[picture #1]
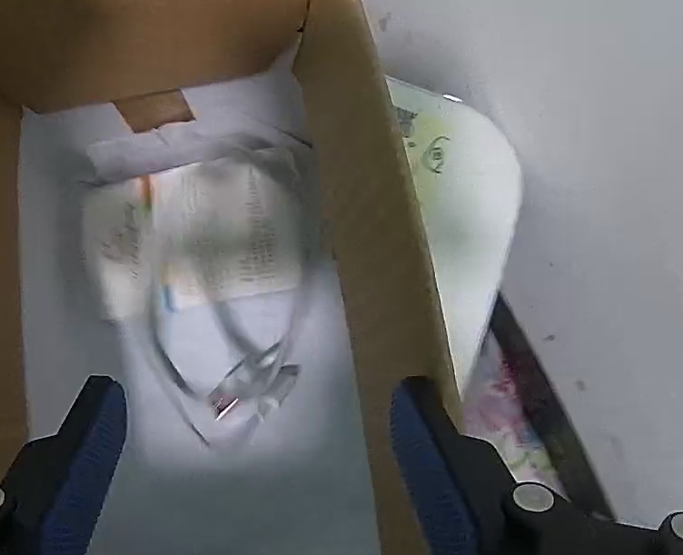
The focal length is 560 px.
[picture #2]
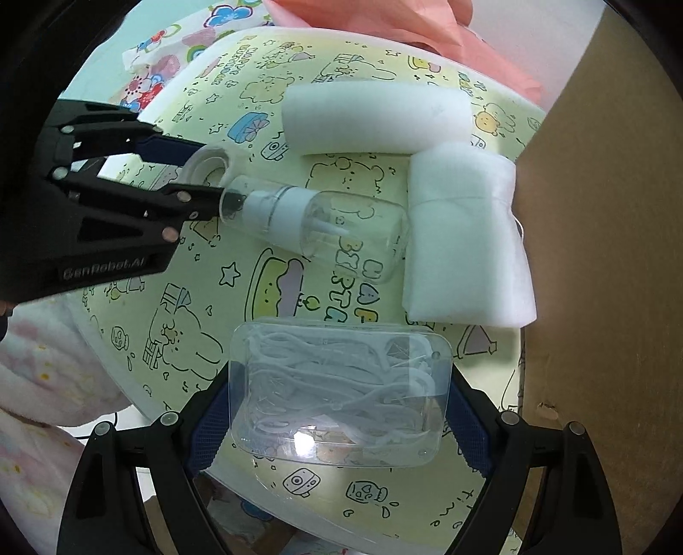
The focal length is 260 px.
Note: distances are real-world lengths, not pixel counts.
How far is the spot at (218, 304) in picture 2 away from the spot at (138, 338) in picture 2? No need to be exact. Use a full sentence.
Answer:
The straight-line distance between the spot at (218, 304) in picture 2 and the spot at (138, 338) in picture 2 is 8 cm.
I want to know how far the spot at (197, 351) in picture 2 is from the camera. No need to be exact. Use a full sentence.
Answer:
The distance between the lens and the spot at (197, 351) in picture 2 is 15 cm.
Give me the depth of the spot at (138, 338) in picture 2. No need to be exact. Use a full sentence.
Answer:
The spot at (138, 338) in picture 2 appears at a camera distance of 16 cm.
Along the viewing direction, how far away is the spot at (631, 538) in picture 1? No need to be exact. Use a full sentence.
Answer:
From where the picture was taken, the spot at (631, 538) in picture 1 is about 7 cm away.
